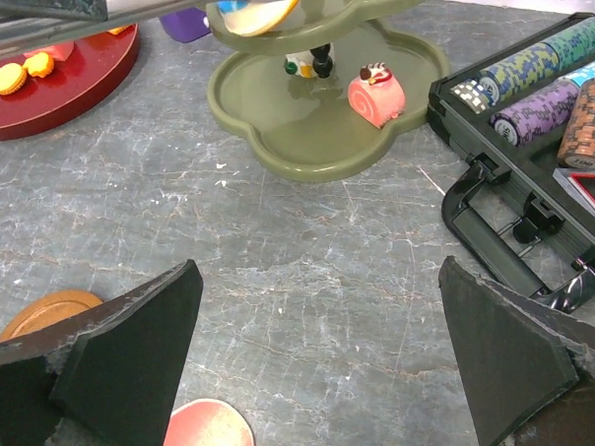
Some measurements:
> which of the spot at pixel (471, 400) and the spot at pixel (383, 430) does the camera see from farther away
spot at pixel (383, 430)
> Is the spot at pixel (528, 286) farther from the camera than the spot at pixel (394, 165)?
Nope.
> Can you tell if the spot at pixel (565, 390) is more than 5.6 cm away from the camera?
Yep.
